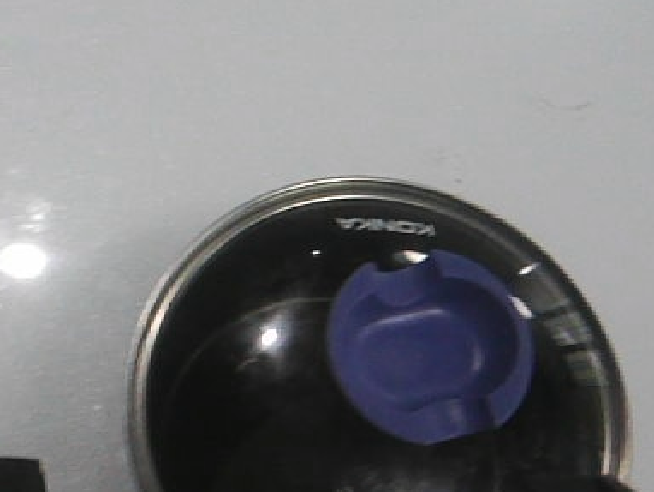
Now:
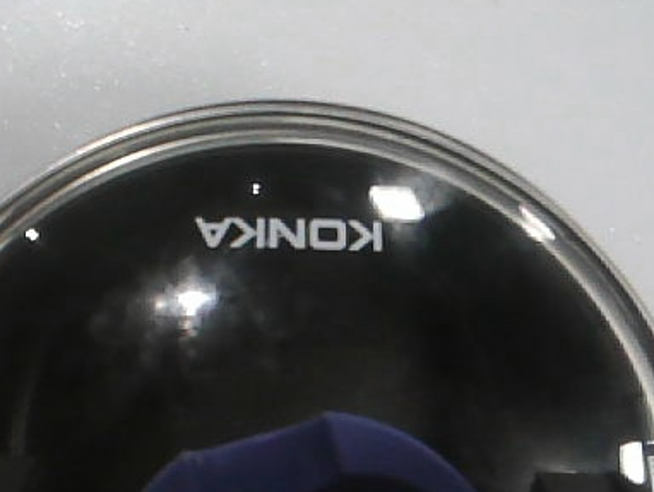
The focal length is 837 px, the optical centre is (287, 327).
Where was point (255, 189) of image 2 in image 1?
[354, 210]
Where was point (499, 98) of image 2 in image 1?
hidden
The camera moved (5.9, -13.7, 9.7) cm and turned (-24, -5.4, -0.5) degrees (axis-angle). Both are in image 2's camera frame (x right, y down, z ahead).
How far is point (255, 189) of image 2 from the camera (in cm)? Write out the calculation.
Match in image 1: (354, 210)
Lens distortion: small
Corrected for the turn = (354, 210) rotated by (24, 5.4, 0.5) degrees = (457, -199)
Disparity in y = -199 - 189 = -388 px
Pixels from centre = -199 - 327 = -526 px
Depth = (focal length × move down - pixels from centre × move ahead) / disparity = (837 × (-13.7) - (-526) × 9.7) / (-388) = (-11466.9 - (-5102.2)) / (-388) = -6364.7 / (-388) = 16.4 cm
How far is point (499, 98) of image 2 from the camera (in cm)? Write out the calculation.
Match in image 1: hidden, so can't triangulate
Depth by eye ≈ 26.0 cm
